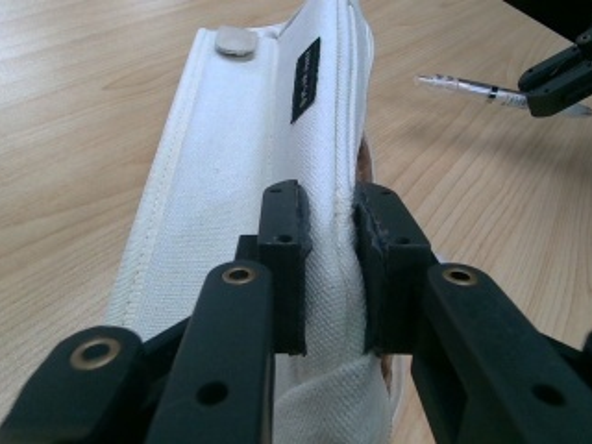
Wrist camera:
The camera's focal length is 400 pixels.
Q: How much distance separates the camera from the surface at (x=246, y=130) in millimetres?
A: It's roughly 222 millimeters from the lens.
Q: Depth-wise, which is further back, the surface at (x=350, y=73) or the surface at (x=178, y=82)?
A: The surface at (x=178, y=82), I'd say.
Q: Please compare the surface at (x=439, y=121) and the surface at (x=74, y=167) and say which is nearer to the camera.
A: The nearer one is the surface at (x=74, y=167).
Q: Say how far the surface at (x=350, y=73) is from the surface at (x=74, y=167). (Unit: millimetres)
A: My estimate is 139 millimeters.
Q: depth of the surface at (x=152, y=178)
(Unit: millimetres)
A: Close to 198 millimeters.
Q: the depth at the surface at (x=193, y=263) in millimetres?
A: About 175 millimeters from the camera.
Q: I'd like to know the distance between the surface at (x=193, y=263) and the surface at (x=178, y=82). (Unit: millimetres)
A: About 133 millimeters, straight-line.
